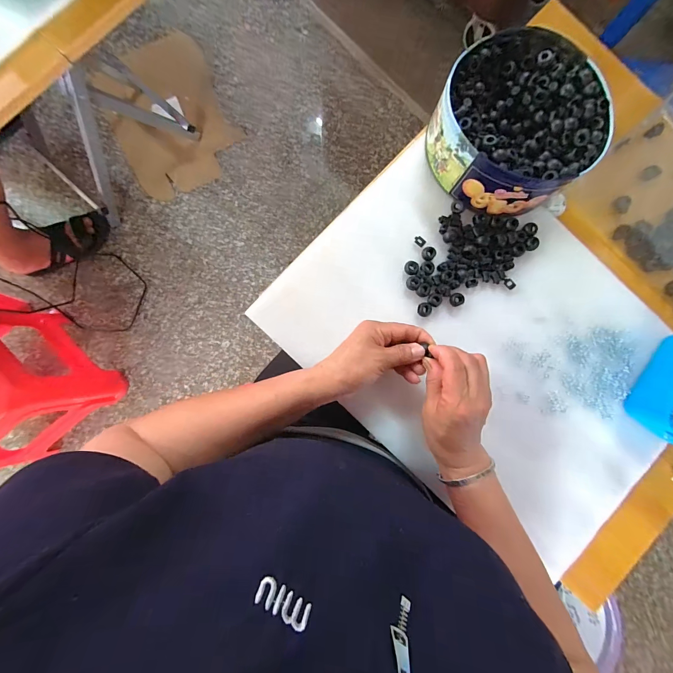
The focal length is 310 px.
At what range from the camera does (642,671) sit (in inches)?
34.66

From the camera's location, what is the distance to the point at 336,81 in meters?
0.924

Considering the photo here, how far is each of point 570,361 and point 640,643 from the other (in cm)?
114.6

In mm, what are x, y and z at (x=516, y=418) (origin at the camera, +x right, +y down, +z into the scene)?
(232, 105, 393)

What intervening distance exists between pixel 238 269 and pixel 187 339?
248mm

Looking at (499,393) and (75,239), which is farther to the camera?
(75,239)

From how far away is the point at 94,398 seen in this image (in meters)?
0.786

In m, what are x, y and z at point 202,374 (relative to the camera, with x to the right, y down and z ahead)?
(-0.381, 0.107, 0.870)

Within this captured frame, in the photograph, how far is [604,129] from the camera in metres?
0.354

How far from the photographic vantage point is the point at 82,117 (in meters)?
0.634

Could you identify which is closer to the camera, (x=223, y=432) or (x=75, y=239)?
(x=223, y=432)

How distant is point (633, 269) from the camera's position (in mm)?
410

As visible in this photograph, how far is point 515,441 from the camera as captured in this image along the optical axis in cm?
39.6

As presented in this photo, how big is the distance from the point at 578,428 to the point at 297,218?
33.07 inches

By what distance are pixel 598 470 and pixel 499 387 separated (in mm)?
168

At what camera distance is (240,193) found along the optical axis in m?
0.906

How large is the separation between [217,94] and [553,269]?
0.985 m

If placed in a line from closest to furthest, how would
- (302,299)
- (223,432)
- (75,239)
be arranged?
(223,432) < (302,299) < (75,239)

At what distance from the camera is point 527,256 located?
39.3 centimetres

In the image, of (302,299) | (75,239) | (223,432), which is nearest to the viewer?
(223,432)

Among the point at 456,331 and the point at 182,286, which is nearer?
the point at 456,331

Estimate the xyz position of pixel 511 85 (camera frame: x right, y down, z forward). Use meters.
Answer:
(0.214, -0.307, 0.375)

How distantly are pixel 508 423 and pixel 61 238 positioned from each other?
1.129 meters
